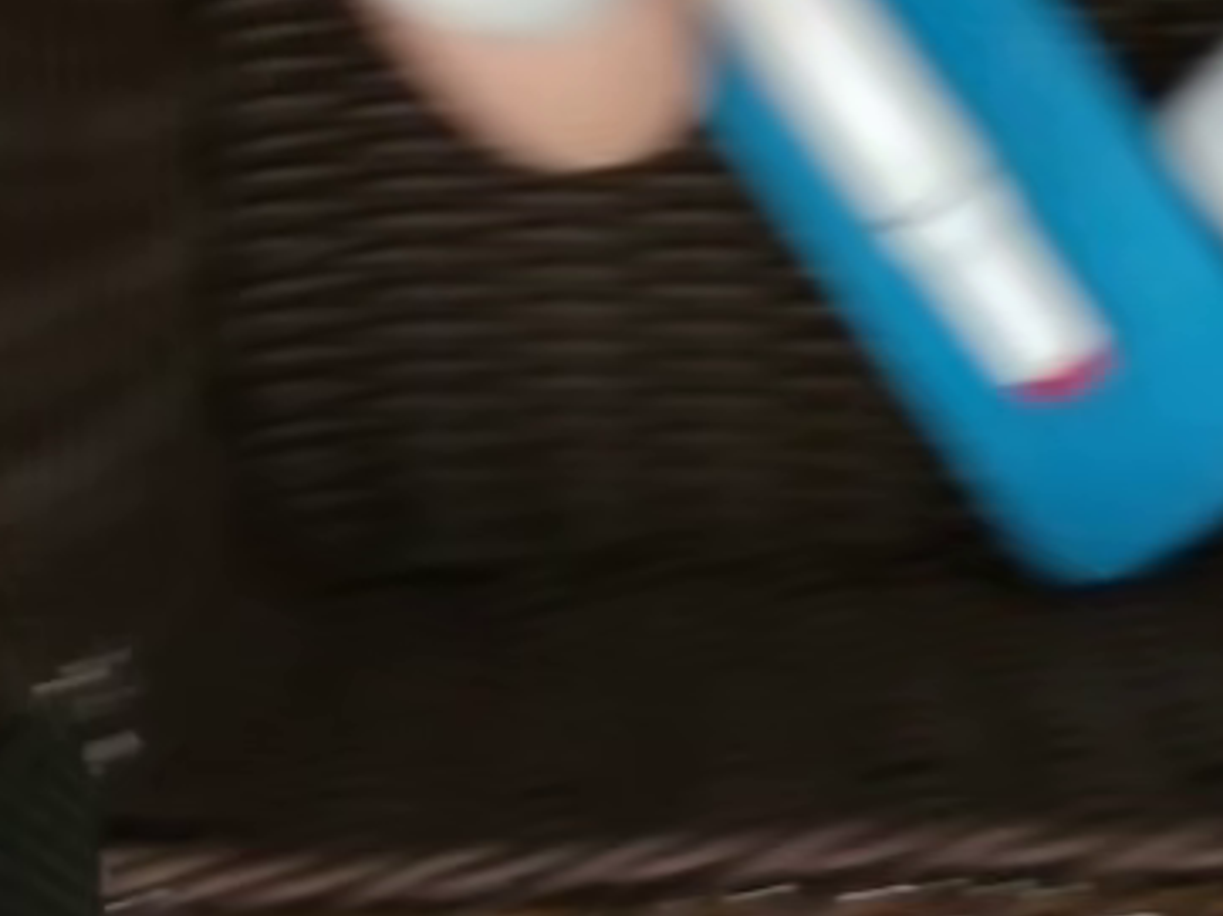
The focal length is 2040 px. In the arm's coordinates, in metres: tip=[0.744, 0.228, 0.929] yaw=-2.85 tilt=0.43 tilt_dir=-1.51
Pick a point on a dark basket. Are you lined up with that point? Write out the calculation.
Dark basket: pixel (505, 599)
Where the gripper would land: (583, 489)
Offset right in the picture ≈ -0.012 m
Offset up in the picture ≈ -0.015 m
Picture right, in the arm's axes = (cos(yaw), sin(yaw)) = (cos(-2.85), sin(-2.85)) = (-0.958, -0.287)
Picture up, in the arm's axes = (-sin(yaw), cos(yaw)) = (0.287, -0.958)
Move = offset right × picture right + offset up × picture up = -0.012 × (-0.958, -0.287) + (-0.015) × (0.287, -0.958) = (0.007, 0.018) m
New position = tip + move = (0.744, 0.228) + (0.007, 0.018) = (0.751, 0.246) m
Distance to move = √(0.007² + 0.018²) = 0.019 m
Lined up (within 0.02 m)? 0.019 < 0.02, so yes
